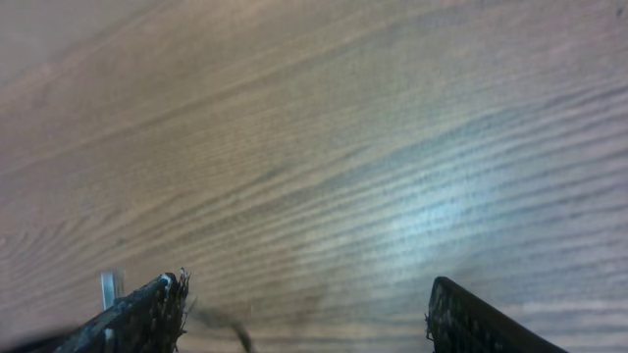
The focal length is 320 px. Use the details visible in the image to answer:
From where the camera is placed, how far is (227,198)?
0.275m

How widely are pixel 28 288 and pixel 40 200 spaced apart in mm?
100

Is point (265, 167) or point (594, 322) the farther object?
point (265, 167)

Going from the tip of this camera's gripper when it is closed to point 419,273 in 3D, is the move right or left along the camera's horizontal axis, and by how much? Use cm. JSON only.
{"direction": "right", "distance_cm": 7.0}

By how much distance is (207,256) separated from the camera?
0.267 meters

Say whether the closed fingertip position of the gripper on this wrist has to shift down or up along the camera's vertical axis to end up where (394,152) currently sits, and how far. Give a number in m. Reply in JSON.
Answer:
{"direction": "up", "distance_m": 0.051}

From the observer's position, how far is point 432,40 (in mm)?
244

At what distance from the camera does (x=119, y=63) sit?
38.9 centimetres

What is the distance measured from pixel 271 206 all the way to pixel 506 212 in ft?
0.542

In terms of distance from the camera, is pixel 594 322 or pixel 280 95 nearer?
pixel 594 322

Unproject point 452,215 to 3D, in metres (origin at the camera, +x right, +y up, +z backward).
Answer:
(0.092, -0.026, -0.207)

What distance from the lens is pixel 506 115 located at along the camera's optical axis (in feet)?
0.690

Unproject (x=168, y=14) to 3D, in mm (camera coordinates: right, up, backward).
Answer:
(-171, 193, -378)

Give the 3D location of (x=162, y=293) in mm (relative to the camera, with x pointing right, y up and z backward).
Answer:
(-37, -30, -79)

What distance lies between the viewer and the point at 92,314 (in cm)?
29.7

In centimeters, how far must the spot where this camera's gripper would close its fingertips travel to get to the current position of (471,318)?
4.3

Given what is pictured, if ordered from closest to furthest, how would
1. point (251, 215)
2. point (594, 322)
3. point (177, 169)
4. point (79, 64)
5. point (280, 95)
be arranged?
point (594, 322) → point (251, 215) → point (280, 95) → point (177, 169) → point (79, 64)

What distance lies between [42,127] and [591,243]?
57.1 cm

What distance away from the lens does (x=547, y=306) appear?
177 millimetres

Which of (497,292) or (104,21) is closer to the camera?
(497,292)

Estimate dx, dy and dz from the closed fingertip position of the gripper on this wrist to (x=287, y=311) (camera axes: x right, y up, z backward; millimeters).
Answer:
(-17, -64, -135)

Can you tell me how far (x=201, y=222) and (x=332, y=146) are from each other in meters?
0.132

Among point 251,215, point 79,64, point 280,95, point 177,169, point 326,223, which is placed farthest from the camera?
point 79,64

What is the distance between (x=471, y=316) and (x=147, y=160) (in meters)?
0.327

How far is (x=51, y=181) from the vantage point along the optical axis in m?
0.375

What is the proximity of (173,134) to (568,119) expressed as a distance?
1.065 feet

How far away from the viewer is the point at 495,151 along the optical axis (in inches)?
8.16
